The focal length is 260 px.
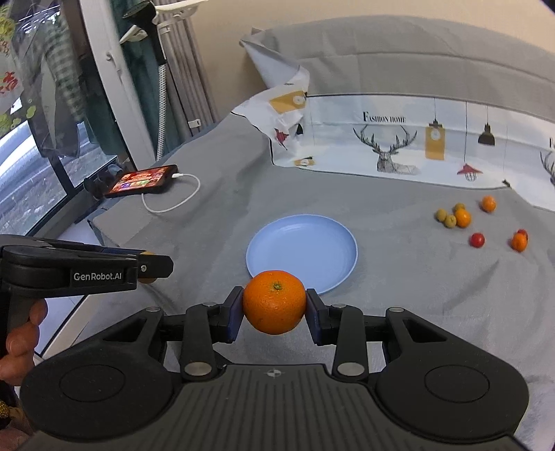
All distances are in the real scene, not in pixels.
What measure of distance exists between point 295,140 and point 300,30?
0.363 meters

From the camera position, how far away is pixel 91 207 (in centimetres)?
192.7

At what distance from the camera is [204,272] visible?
46.1 centimetres

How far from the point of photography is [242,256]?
1.603 ft

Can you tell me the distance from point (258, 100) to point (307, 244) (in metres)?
0.454

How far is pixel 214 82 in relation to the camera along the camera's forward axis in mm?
1012

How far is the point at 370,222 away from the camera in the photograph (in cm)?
50.4

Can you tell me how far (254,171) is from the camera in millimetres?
611

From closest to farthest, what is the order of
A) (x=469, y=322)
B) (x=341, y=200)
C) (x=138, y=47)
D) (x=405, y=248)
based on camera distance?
(x=469, y=322)
(x=405, y=248)
(x=341, y=200)
(x=138, y=47)

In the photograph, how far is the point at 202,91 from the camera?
0.999 m

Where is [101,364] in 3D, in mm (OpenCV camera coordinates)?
(-45, 34, 50)

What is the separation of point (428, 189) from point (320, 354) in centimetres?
46.3

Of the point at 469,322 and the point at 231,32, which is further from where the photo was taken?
the point at 231,32

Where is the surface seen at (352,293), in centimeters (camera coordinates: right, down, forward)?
(12.1, 9.6, 39.0)

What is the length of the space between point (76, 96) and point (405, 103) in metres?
1.524

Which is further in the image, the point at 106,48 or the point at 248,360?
the point at 106,48

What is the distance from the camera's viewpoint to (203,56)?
3.066ft
